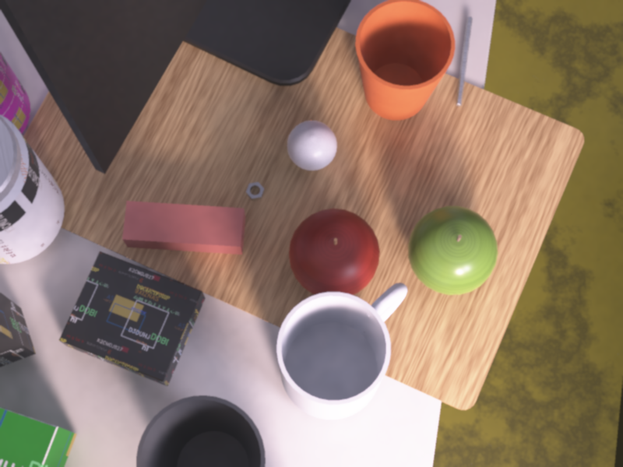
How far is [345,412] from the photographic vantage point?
0.80 m

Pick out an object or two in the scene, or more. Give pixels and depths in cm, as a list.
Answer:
- nut (254, 186): 87.7 cm
- ball (311, 145): 84.9 cm

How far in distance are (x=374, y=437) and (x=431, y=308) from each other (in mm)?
110

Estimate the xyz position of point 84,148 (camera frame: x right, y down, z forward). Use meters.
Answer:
(-0.155, -0.058, 0.744)

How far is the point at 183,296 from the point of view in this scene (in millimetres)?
830

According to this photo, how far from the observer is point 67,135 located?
0.89m

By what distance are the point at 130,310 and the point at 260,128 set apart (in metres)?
0.19

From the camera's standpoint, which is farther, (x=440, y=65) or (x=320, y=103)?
(x=320, y=103)

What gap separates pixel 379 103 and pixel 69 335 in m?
0.30

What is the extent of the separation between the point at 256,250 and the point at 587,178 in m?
0.98

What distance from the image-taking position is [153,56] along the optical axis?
2.530 ft

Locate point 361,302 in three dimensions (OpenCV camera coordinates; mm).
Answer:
(35, 48, 751)

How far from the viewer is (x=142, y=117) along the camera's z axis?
2.940 feet

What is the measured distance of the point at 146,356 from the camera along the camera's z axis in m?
0.82

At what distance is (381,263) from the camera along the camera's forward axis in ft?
2.84

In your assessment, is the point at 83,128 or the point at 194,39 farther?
the point at 194,39

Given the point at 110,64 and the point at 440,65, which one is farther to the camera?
the point at 440,65

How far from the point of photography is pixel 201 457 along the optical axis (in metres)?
0.82
